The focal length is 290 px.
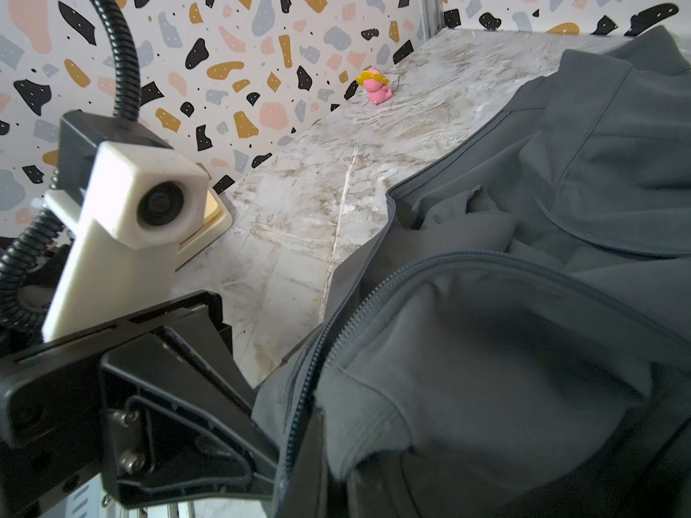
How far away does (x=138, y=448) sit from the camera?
0.118m

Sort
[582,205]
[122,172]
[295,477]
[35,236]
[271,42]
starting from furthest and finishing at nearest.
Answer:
[271,42]
[582,205]
[35,236]
[122,172]
[295,477]

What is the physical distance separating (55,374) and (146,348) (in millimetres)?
26

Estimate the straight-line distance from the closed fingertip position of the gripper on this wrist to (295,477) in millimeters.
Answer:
31

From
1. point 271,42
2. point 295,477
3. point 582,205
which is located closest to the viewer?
point 295,477

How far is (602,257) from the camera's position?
0.224 meters

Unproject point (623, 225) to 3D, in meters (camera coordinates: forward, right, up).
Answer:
(0.219, 0.202, 0.023)

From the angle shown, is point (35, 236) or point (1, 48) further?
point (1, 48)

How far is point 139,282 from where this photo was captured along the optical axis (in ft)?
0.422

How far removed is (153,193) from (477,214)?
228 mm

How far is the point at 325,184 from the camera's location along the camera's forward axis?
1.456 feet

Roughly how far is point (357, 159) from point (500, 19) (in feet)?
1.317

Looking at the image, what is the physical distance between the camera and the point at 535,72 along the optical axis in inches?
16.77

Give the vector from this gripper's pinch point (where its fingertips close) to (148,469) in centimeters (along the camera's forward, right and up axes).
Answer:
(2.3, -7.8, -3.2)

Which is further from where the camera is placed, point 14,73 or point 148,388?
point 14,73

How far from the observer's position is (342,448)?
0.225 ft

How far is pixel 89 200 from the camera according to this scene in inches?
3.87

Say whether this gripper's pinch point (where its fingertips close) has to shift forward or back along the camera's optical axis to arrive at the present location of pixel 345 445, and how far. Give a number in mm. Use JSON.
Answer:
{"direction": "back", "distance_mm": 26}

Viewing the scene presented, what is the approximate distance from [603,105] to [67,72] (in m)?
0.666

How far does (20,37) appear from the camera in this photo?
1.241 feet

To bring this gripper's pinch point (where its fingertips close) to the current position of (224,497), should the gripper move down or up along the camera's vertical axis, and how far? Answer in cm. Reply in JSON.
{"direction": "down", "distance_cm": 3.5}

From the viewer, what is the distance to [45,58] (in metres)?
0.399

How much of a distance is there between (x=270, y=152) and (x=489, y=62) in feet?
1.429

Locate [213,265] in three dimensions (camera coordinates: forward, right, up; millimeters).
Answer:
(422, -195, -9)

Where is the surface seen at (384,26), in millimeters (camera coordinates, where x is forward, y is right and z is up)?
(622, 81, 466)

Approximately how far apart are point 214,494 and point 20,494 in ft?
0.211

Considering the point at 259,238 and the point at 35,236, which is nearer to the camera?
the point at 35,236
